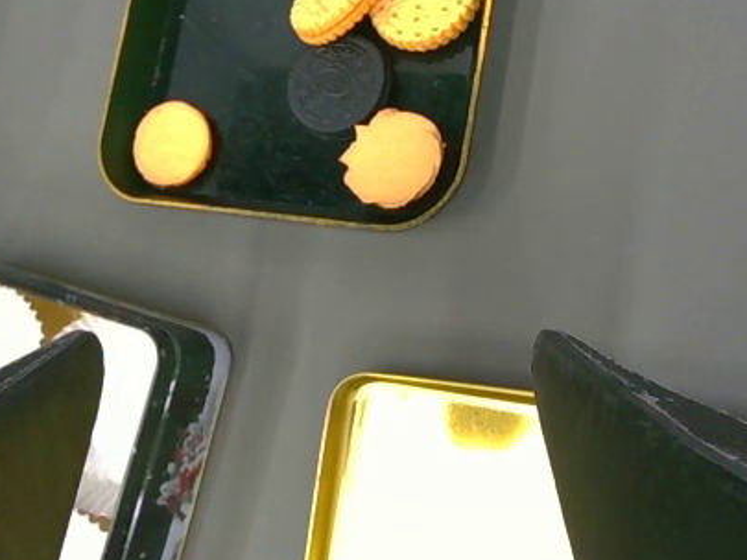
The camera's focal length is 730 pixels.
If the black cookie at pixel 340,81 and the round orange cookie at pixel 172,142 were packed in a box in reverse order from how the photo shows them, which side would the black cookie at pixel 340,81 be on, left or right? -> left
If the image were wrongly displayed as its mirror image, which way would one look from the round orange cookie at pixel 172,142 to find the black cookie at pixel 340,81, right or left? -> left
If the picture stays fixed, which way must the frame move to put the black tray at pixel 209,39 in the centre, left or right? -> left
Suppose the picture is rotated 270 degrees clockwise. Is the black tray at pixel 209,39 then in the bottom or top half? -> bottom
